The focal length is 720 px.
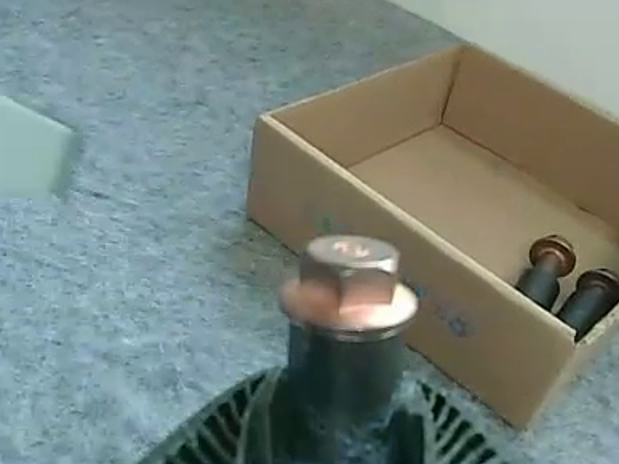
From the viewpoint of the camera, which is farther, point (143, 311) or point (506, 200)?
point (506, 200)

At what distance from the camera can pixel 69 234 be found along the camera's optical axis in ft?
0.970

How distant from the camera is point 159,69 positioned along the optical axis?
0.405 meters

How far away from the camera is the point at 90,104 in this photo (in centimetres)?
36.8

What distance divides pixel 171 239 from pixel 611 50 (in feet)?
0.984

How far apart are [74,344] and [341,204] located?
0.343 ft

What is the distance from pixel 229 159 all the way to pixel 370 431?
25.4 centimetres

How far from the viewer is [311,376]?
0.353 ft

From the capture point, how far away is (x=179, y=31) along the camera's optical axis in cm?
44.3

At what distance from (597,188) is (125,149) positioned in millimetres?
225

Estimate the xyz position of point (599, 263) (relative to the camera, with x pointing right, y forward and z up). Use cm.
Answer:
(13.4, 32.4, -1.4)

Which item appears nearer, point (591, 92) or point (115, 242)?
point (115, 242)

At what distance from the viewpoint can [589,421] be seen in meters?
0.256

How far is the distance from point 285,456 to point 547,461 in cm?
16.1

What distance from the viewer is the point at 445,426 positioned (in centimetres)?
10.6

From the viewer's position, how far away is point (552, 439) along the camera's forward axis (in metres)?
0.248

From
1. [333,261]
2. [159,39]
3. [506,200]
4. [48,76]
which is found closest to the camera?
[333,261]

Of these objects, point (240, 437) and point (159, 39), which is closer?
point (240, 437)

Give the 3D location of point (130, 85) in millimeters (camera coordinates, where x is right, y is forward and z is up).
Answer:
(-92, 387, 75)

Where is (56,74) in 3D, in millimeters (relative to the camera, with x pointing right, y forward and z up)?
(-127, 385, 80)

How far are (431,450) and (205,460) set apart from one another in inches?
1.23

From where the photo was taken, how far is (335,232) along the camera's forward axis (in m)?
0.278

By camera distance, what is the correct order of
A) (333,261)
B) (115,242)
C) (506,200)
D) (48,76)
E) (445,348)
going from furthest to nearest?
(48,76) > (506,200) > (115,242) > (445,348) > (333,261)
